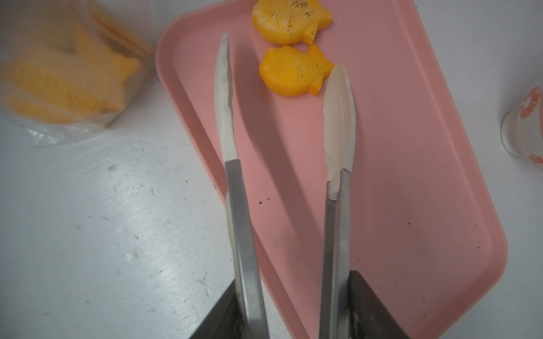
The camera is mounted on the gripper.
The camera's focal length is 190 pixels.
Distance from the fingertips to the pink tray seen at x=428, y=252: 17 cm.
